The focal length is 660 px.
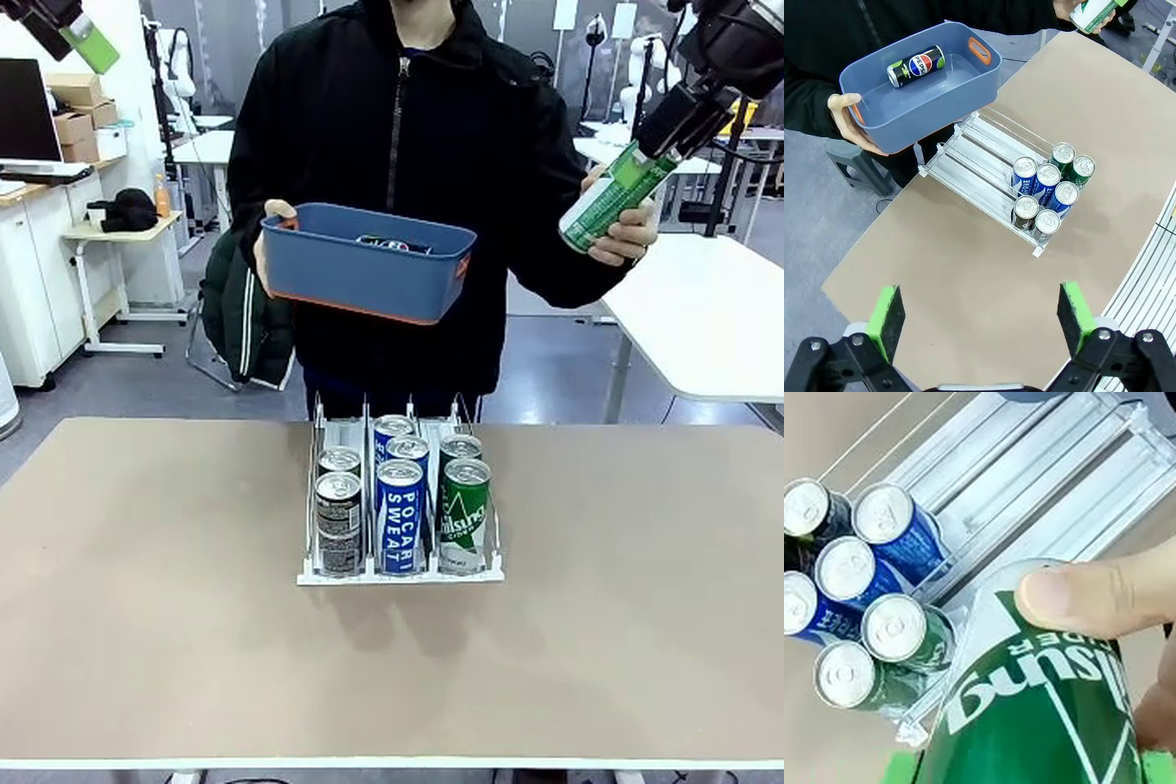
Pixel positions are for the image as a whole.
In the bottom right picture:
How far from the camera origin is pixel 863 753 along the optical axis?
2.037 feet

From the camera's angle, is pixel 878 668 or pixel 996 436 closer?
pixel 878 668

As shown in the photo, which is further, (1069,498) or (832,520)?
(1069,498)

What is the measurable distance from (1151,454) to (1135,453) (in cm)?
1.6

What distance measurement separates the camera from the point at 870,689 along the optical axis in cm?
48.7

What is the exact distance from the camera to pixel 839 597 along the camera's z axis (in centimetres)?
50.6

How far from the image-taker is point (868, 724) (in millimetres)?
627

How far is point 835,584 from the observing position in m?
0.509

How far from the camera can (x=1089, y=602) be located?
18.0 cm

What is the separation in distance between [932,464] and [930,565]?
13.7cm

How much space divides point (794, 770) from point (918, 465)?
0.337 metres

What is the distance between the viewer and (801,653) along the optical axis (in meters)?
0.660

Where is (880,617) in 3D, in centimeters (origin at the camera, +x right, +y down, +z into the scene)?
(-7.6, 2.2, 49.4)

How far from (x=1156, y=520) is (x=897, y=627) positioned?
0.270 m

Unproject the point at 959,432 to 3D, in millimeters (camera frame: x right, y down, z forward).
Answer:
(-22, -160, 664)

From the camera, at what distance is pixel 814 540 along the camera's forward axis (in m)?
0.557
